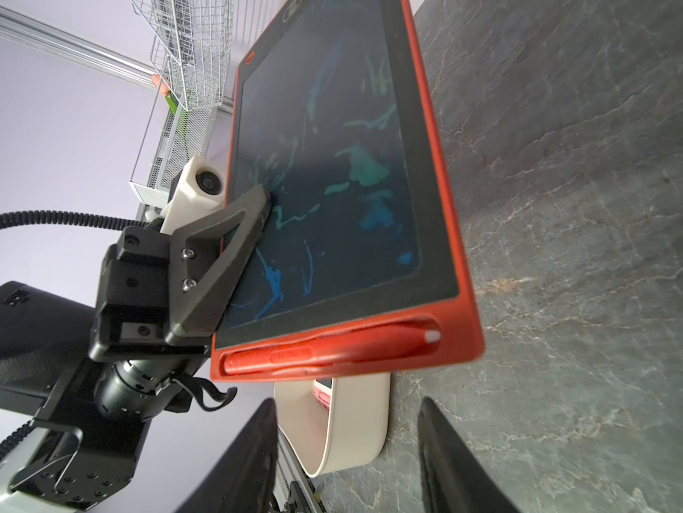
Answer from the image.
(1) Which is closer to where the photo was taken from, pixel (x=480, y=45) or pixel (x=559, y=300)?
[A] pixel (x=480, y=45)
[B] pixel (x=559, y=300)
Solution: B
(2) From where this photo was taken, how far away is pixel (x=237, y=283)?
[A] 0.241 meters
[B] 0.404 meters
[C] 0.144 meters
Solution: C
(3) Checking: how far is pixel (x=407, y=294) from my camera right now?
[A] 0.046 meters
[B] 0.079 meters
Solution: B
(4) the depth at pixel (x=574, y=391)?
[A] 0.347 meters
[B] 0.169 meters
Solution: B
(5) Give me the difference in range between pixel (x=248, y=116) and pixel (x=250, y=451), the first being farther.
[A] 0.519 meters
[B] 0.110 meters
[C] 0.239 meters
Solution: B
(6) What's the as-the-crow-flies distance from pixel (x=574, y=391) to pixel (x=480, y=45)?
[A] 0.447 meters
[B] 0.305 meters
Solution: B
